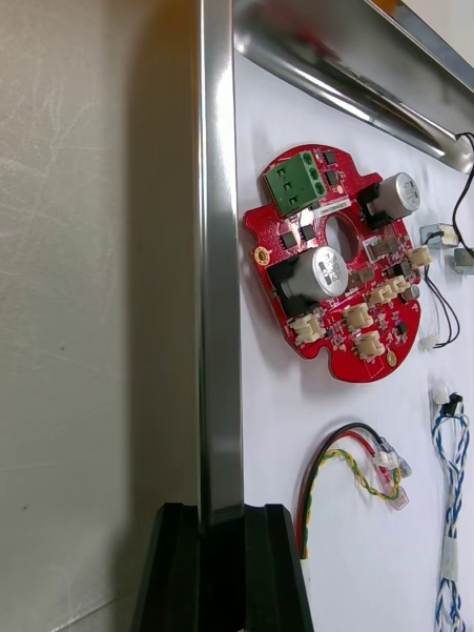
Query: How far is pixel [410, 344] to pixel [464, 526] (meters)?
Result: 0.129 m.
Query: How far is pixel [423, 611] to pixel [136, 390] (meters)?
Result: 0.191 m.
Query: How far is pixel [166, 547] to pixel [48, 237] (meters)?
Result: 0.075 m.
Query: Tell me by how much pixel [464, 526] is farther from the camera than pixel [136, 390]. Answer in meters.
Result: 0.121 m.
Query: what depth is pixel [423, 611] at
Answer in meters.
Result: 0.200 m.
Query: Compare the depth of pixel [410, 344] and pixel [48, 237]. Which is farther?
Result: Pixel [410, 344].
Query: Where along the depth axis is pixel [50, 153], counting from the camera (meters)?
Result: 0.098 m.
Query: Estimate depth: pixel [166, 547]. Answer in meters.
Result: 0.086 m.
